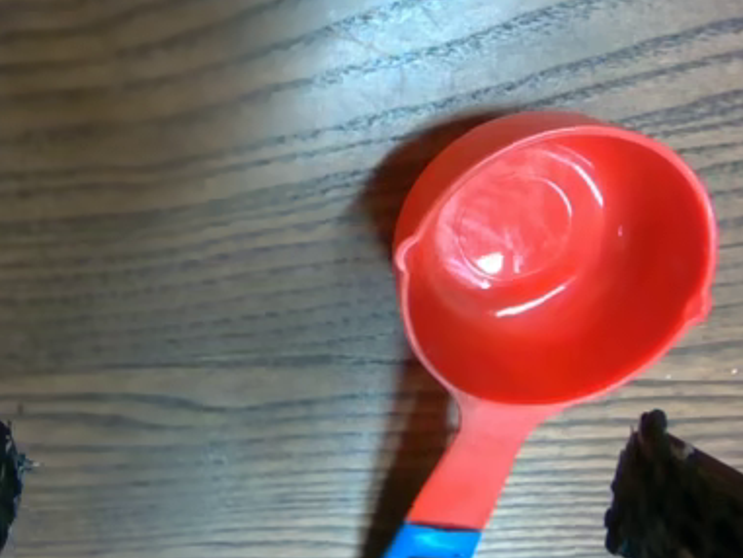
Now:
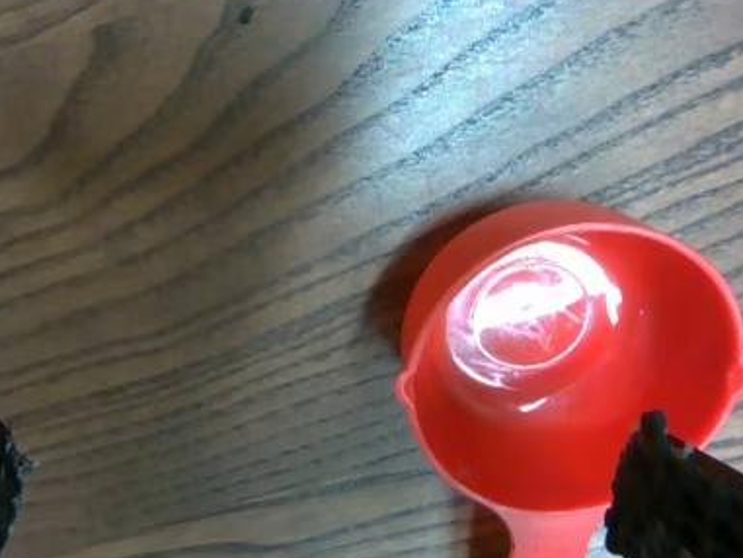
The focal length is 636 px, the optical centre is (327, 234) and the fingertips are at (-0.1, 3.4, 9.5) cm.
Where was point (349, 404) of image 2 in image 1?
[323, 281]
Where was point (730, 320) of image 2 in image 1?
[704, 249]
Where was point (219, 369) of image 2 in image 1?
[203, 219]
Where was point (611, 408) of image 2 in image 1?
[575, 324]
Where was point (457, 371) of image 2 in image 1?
[439, 268]
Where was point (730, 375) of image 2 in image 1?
[689, 304]
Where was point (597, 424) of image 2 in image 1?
[560, 337]
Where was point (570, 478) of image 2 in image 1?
[527, 379]
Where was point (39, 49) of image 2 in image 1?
out of view
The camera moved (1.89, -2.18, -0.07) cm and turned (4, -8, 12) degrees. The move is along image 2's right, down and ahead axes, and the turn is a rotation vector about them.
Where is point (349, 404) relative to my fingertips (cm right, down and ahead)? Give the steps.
Match in image 1: (323, 281)
Lens distortion: small
Corrected for the turn = (323, 281) rotated by (-4, 8, -12) degrees = (427, 317)
Shift in y = 317 - 404 = -87 px
Pixels from centre = 317 - 234 = 83 px
Depth = (focal length * move down - pixels from centre * move ahead) / shift = (636 * (-2.18) - 83 * (-0.07)) / (-87) = (-1386.48 - (-5.81)) / (-87) = -1380.67 / (-87) = 15.9 cm
Right of the camera = (x - centre x) * depth / focal length = (349 - 327) * 15.9 / 636 = 0.6 cm
Down from the camera = (y - centre y) * depth / focal length = (404 - 234) * 15.9 / 636 = 4.2 cm
From the fingertips = (right, down, depth) - fingertips = (0.6, 4.2, 15.9) - (-0.1, 3.4, 9.5) = (0.7, 0.8, 6.4) cm
Between the fingers? no
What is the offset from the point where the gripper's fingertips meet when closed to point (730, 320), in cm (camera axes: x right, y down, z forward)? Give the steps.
Match in image 1: (704, 249)
Lens distortion: small
Corrected for the turn = (704, 249) rotated by (-4, 8, -12) degrees = (834, 200)
Shift in y = 200 - 320 = -120 px
Pixels from centre = 200 - 234 = -34 px
Depth = (focal length * move down - pixels from centre * move ahead) / shift = (636 * (-2.18) - (-34) * (-0.07)) / (-120) = (-1386.48 - 2.38) / (-120) = -1388.86 / (-120) = 11.6 cm
Right of the camera = (x - centre x) * depth / focal length = (730 - 327) * 11.6 / 636 = 7.4 cm
Down from the camera = (y - centre y) * depth / focal length = (320 - 234) * 11.6 / 636 = 1.6 cm
From the fingertips = (right, down, depth) - fingertips = (7.4, 1.6, 11.6) - (-0.1, 3.4, 9.5) = (7.5, -1.8, 2.1) cm
Between the fingers? no
